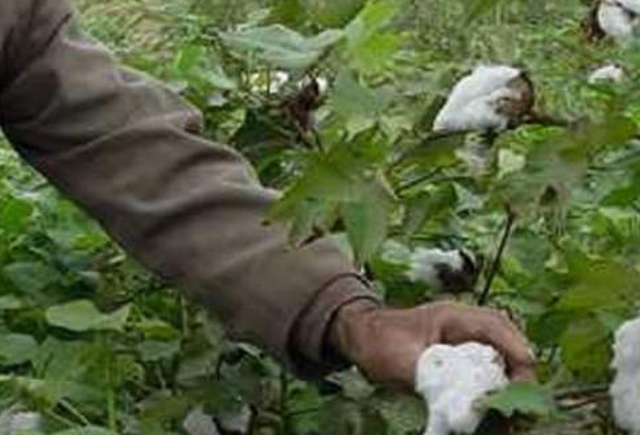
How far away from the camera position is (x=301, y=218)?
6.68ft

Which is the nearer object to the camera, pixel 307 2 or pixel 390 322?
pixel 390 322

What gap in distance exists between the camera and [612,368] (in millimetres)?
1955

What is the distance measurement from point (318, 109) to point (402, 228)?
0.23 m

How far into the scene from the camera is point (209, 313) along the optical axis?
2.48 meters

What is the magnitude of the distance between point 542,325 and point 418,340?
0.12m

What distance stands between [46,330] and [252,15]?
411 mm

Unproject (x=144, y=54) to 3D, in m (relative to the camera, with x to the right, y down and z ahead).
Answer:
(-0.25, -0.23, 3.43)

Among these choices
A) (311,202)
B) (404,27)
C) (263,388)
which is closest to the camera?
(311,202)

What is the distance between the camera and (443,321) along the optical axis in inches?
85.3

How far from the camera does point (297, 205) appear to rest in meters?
2.03

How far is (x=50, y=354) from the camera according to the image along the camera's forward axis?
236 centimetres

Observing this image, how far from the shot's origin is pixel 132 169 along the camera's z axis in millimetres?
2570

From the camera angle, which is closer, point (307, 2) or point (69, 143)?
point (69, 143)

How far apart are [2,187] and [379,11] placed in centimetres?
95

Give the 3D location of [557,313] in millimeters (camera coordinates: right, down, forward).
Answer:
(199, 80, 2070)

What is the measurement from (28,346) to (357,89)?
1.80 feet

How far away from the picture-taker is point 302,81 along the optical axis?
7.59ft

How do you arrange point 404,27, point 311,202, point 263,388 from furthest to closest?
1. point 404,27
2. point 263,388
3. point 311,202

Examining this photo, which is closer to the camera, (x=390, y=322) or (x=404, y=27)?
(x=390, y=322)

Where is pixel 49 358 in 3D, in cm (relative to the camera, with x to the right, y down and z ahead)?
(-26, 14, 236)

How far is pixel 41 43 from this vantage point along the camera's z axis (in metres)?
2.65

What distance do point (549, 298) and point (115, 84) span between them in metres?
0.59
